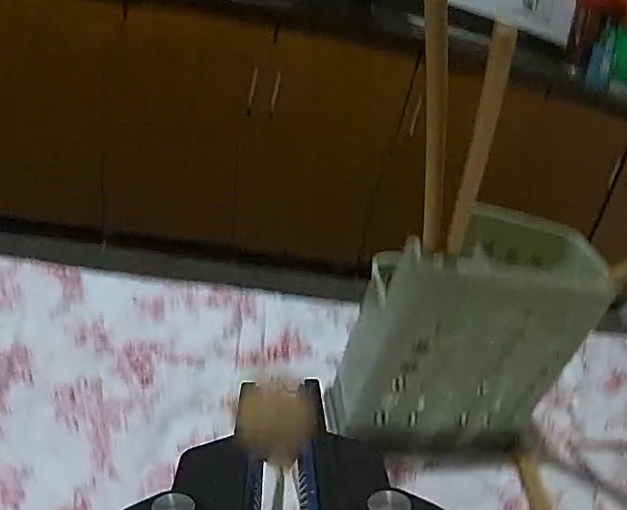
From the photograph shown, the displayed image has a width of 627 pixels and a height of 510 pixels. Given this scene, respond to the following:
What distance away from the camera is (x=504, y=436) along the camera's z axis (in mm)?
342

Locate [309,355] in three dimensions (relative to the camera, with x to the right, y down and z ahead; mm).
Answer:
(-2, 72, 389)

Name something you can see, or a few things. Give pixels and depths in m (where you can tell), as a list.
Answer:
- green holder (470, 346): 0.284 m
- chopstick (276, 418)

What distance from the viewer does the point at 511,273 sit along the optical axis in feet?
0.842

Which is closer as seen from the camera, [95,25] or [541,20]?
[95,25]

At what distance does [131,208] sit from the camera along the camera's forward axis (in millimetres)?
1492

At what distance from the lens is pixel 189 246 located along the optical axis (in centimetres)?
159.3

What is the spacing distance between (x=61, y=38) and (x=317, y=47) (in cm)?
65.6

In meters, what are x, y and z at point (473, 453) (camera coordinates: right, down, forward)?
(0.109, 0.132, 0.343)

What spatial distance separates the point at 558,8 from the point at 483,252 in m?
2.044

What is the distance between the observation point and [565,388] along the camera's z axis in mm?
432

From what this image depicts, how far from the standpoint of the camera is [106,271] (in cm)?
145.9

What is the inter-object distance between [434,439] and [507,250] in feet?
0.412

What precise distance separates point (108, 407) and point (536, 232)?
0.908 feet

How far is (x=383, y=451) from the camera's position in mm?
329

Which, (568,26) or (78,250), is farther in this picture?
(568,26)

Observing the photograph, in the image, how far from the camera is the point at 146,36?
1252 mm

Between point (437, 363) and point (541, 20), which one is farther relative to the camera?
point (541, 20)
